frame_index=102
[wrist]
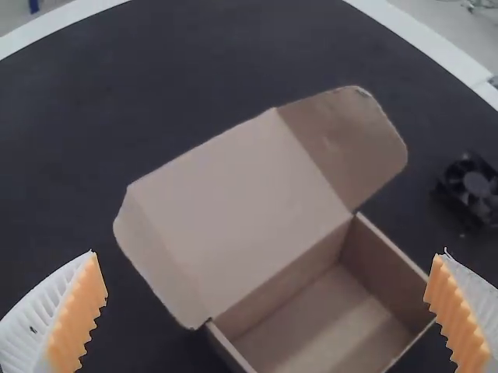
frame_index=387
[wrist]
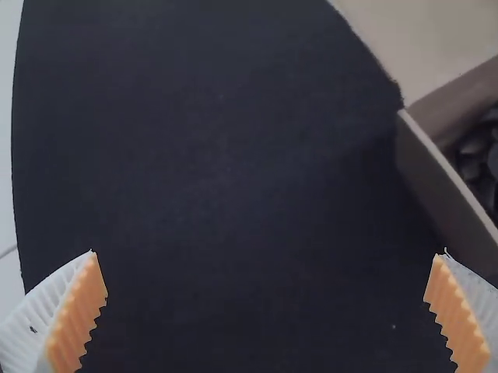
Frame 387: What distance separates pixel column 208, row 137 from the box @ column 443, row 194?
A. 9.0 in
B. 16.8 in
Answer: A
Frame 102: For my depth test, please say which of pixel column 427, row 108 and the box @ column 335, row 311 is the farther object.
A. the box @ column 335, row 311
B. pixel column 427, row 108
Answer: B
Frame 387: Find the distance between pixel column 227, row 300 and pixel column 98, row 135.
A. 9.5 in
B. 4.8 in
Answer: A
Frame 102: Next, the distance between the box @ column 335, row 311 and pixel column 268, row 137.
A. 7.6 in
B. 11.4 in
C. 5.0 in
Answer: A
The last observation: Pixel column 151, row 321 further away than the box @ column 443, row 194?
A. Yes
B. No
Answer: A
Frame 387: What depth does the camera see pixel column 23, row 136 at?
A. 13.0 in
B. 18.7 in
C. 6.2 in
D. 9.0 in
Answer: B
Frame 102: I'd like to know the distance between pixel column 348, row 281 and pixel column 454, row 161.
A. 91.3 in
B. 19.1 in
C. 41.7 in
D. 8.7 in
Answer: D
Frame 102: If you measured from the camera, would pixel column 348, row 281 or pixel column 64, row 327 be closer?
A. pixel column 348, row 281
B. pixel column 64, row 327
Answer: B
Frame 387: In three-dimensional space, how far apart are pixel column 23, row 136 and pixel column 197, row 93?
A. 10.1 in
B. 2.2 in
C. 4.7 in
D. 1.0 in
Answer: A
